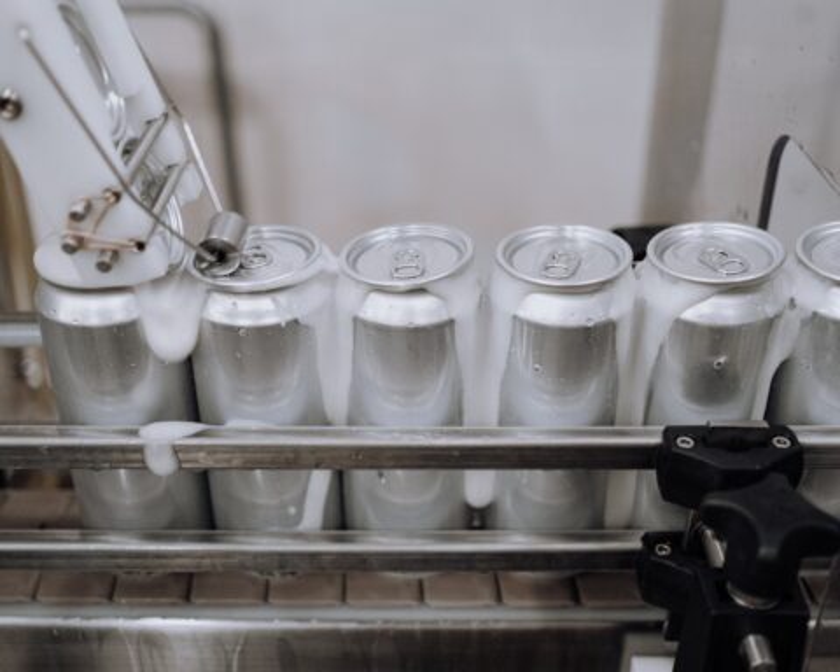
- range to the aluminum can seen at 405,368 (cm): 54.5
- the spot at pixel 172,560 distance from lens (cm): 56.6
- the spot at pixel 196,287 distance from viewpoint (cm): 54.9
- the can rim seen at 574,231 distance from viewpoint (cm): 57.4
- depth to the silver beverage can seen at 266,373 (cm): 55.0
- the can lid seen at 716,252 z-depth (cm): 56.2
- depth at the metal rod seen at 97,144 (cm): 50.7
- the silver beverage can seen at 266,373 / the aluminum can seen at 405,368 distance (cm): 5.6
